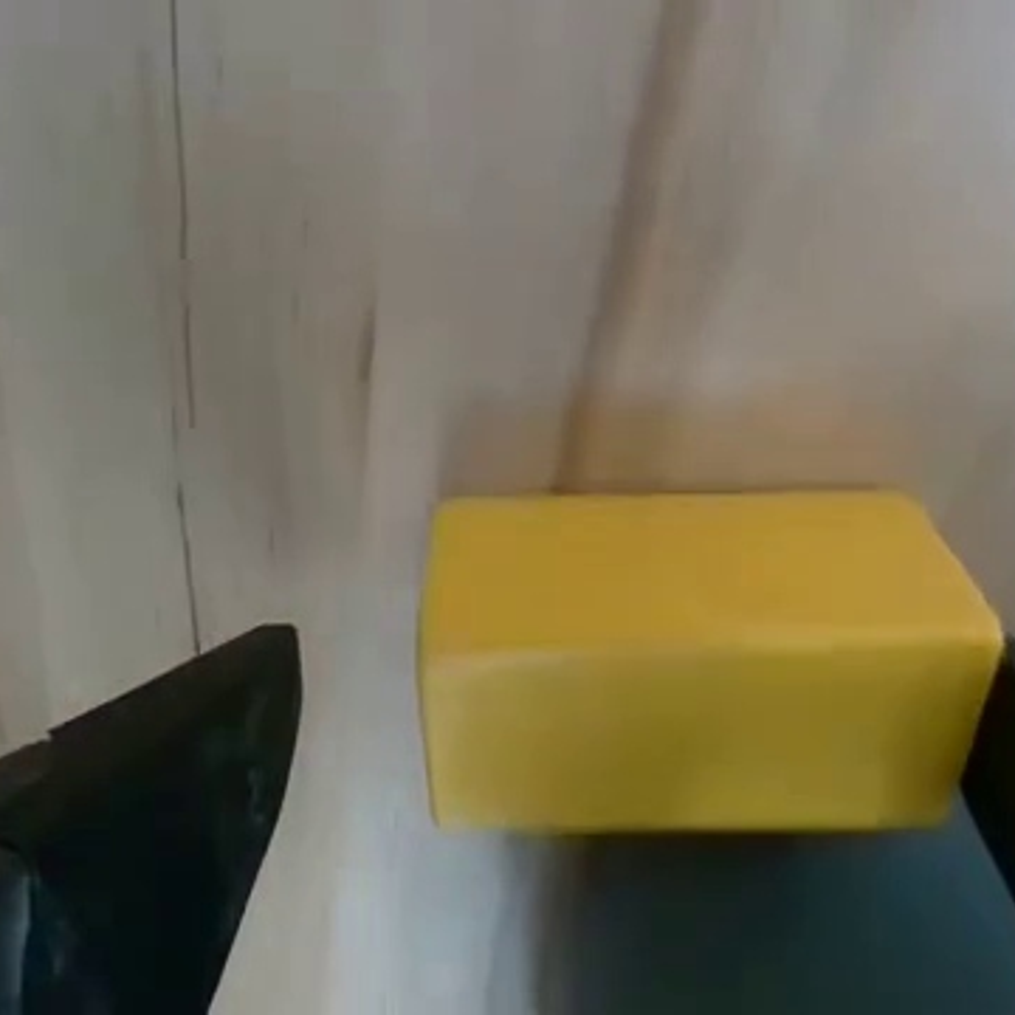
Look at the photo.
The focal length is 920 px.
Q: What length does the yellow block at 714,652 have? (in centimeters)
A: 5.7
Q: Can you tell whether the yellow block at 714,652 is broader than 7 cm? (yes/no)
A: no
